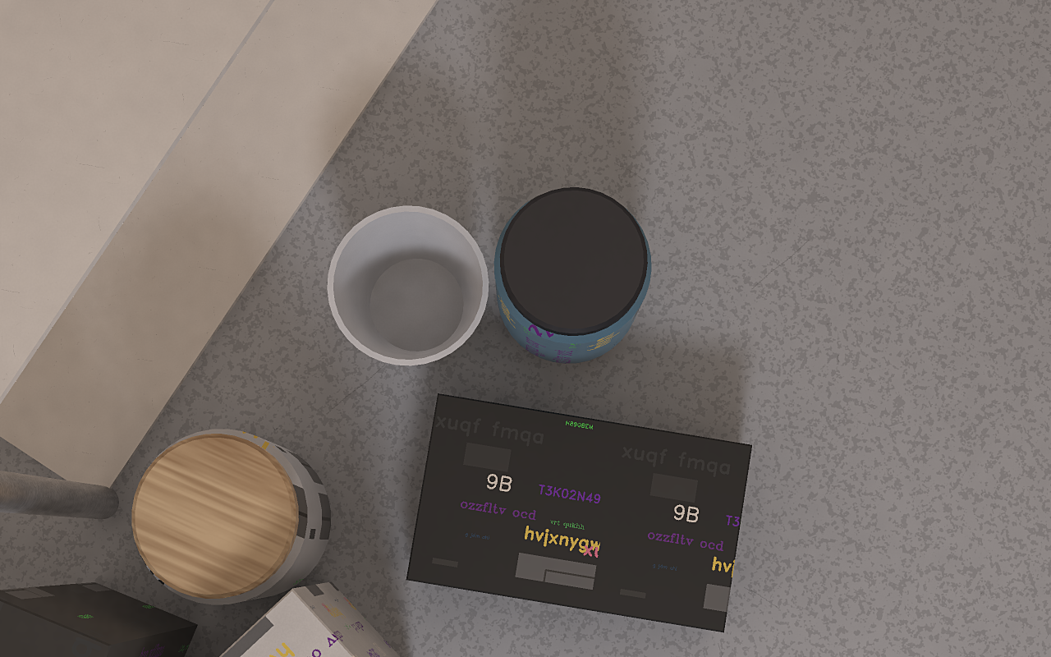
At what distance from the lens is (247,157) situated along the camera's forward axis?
1043 millimetres

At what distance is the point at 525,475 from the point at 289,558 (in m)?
0.135

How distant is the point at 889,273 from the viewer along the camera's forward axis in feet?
3.418

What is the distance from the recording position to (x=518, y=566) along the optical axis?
96.8cm

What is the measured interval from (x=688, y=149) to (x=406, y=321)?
0.180m

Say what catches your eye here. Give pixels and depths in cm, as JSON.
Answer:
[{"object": "jar", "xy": [230, 517], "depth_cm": 89.0}]

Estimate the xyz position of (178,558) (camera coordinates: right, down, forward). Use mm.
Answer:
(-160, 106, 888)

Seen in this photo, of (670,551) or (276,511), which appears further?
(670,551)

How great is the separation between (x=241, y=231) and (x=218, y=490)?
195mm

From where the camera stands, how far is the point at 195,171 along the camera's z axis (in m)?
1.042

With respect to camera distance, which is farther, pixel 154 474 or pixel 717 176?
pixel 717 176

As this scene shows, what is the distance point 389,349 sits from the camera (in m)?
1.002

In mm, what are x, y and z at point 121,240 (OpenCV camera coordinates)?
(-218, -48, 1038)

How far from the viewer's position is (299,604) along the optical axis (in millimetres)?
849

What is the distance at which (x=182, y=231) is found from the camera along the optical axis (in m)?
1.038

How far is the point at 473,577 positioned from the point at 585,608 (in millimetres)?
59

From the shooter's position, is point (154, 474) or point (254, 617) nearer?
point (154, 474)

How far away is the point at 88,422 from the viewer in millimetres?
1027
